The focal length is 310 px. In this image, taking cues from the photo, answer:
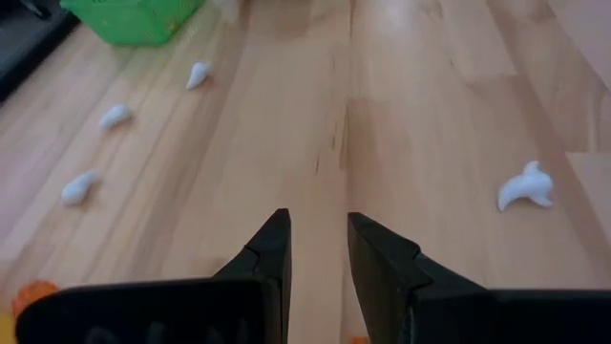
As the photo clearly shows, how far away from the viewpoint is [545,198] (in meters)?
0.177

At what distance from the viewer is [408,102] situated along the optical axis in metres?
0.243

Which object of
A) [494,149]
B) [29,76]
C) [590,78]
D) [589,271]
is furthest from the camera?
[29,76]

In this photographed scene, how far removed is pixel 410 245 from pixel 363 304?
0.025 m

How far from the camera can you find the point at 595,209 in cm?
17.1

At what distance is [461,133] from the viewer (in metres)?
0.217

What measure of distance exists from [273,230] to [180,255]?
13.7 cm

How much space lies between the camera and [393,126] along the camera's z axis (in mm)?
231

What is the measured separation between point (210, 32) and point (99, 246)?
10.43 inches

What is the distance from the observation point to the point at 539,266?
6.25 inches

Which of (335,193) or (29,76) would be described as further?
(29,76)

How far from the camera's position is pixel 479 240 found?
172mm

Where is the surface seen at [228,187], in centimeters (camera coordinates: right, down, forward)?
(-5.7, 0.9, 22.3)

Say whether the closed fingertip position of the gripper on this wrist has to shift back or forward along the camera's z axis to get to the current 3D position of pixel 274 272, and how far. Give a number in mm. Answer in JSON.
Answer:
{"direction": "back", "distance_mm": 46}

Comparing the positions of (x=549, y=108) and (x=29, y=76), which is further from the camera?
(x=29, y=76)

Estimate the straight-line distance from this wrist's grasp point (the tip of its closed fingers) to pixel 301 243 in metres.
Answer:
0.083

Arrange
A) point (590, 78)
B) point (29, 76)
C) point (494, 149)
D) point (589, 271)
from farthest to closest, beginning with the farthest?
point (29, 76) → point (590, 78) → point (494, 149) → point (589, 271)

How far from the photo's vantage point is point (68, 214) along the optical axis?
0.764 feet

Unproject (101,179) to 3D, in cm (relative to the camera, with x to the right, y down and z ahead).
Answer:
(-16.8, 0.4, 25.0)

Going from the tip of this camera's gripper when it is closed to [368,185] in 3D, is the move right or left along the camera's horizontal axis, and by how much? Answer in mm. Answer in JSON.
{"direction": "right", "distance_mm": 30}

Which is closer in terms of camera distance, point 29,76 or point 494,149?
point 494,149

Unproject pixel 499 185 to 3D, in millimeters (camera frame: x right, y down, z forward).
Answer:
(118, 7, 189)

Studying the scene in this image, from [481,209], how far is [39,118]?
41.0cm

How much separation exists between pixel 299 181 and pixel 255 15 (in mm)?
253

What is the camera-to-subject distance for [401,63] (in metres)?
0.272

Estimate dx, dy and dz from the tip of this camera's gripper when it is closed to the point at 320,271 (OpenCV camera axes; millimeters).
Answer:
(-3, 36, 67)
